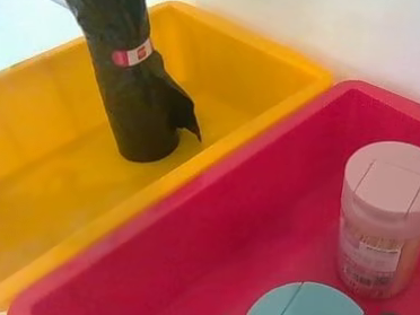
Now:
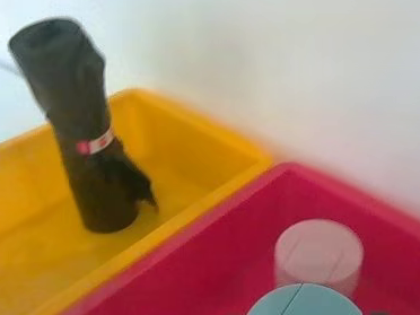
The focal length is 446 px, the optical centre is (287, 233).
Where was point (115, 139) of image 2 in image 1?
[155, 52]
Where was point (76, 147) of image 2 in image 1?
[112, 57]
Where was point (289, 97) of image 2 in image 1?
[355, 2]
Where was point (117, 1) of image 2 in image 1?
out of view
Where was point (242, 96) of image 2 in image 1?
[297, 5]
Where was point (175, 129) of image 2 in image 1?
[220, 46]
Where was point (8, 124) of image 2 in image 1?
[38, 48]
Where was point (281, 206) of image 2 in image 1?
[341, 132]
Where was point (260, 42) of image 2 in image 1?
out of view
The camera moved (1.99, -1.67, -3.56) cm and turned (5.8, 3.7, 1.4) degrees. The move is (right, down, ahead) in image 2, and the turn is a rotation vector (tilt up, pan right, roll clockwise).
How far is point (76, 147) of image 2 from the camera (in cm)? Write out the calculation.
Match in image 1: (112, 57)
Lens distortion: small
Corrected for the turn = (112, 57) rotated by (-5.8, -3.7, -1.4) degrees = (81, 108)
Parallax in y = 108 - 147 = -39 px
Pixels from centre = 108 - 233 = -125 px
Depth = (focal length * move down - pixels from centre * move ahead) / parallax = (446 * (-1.67) - (-125) * (-3.56)) / (-39) = (-744.82 - 445) / (-39) = -1189.82 / (-39) = 30.5 cm
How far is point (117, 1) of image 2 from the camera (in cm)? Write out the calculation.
Match in image 1: out of view, so can't triangulate
Estimated depth ≈ 38.2 cm
